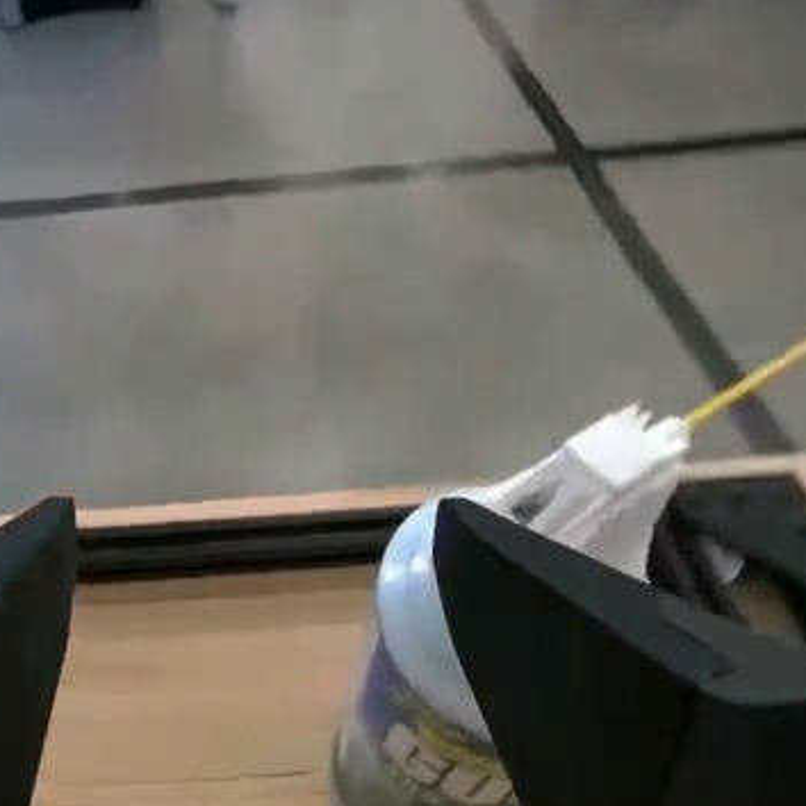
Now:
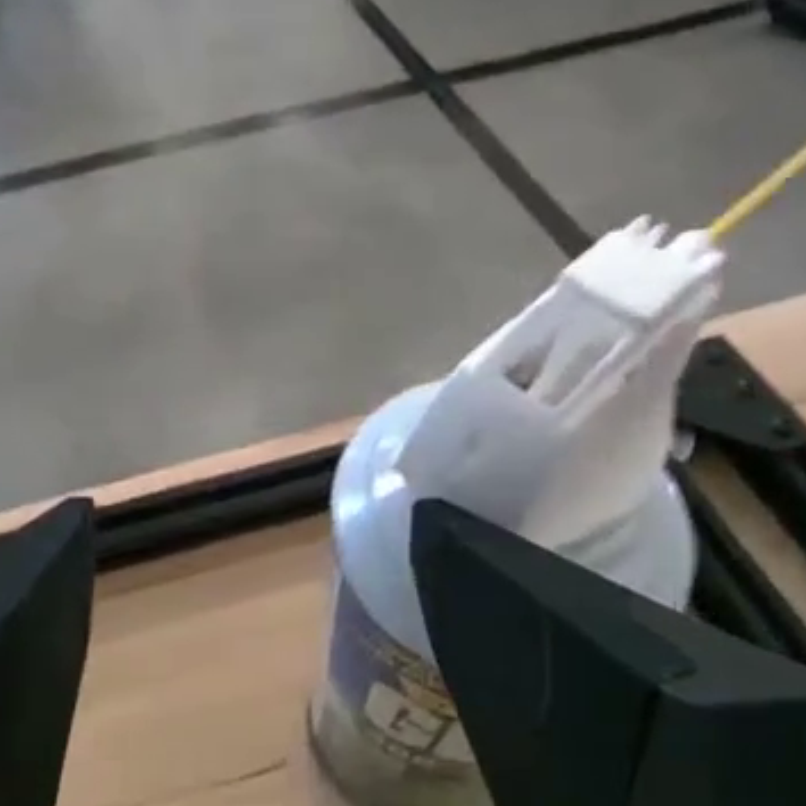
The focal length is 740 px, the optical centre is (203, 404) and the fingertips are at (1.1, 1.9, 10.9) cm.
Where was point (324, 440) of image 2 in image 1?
[393, 503]
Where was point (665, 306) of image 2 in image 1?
[634, 480]
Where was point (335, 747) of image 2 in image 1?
[355, 778]
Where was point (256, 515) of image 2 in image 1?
[316, 556]
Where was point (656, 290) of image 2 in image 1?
[628, 467]
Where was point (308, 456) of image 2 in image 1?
[372, 512]
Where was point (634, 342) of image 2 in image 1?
[608, 502]
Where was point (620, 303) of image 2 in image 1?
[601, 473]
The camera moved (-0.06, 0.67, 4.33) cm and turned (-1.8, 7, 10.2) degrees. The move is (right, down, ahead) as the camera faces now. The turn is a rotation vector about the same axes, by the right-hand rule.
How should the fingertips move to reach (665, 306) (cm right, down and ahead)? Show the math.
Match in image 1: (634, 480)
Lens distortion: small
Without the rotation = (634, 480) rotated by (1.8, -7, -10.2) degrees = (525, 388)
Parallax in x = 525 - 665 = -140 px
Pixels from centre = 525 - 203 = 322 px
Depth = (focal length * move right - pixels from centre * move ahead) / parallax = (740 * (-0.06) - 322 * 4.33) / (-140) = (-44.4 - 1394.26) / (-140) = -1438.66 / (-140) = 10.3 cm
Right of the camera = (x - centre x) * depth / focal length = (665 - 203) * 10.3 / 740 = 6.4 cm
Down from the camera = (y - centre y) * depth / focal length = (306 - 404) * 10.3 / 740 = -1.4 cm
Offset = (right, down, depth) - fingertips = (6.4, -1.4, 10.3) - (1.1, 1.9, 10.9) = (5.3, -3.3, -0.6) cm
Between the fingers? no
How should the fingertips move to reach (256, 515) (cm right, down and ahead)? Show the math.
Match in image 1: (316, 556)
Lens distortion: small
Without the rotation = (316, 556) rotated by (1.8, -7, -10.2) degrees = (247, 516)
Parallax in x = 247 - 256 = -9 px, too small to triangulate
Depth ≈ 31.3 cm
Right of the camera = (x - centre x) * depth / focal length = (256 - 203) * 31.3 / 740 = 2.2 cm
Down from the camera = (y - centre y) * depth / focal length = (515 - 404) * 31.3 / 740 = 4.7 cm
Offset = (right, down, depth) - fingertips = (2.2, 4.7, 31.3) - (1.1, 1.9, 10.9) = (1.1, 2.8, 20.4) cm
Between the fingers? no
